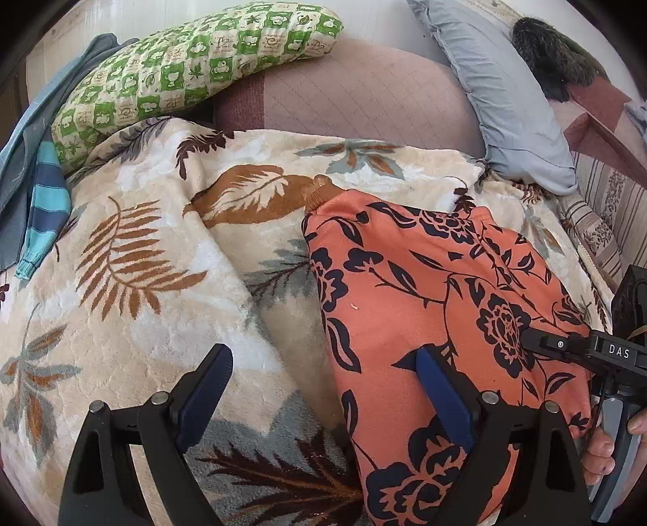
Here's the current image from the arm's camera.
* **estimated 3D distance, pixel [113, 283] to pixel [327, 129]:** 405 mm
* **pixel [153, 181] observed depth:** 246 mm
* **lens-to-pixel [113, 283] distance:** 163 mm
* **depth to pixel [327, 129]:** 390 mm
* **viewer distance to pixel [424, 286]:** 145 mm
